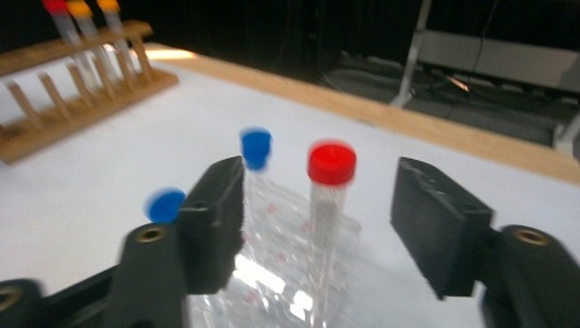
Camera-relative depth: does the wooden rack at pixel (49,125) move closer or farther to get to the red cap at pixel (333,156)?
Closer
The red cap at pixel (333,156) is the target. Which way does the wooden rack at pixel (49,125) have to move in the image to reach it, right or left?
Right
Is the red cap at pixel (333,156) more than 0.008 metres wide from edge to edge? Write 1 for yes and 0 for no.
1
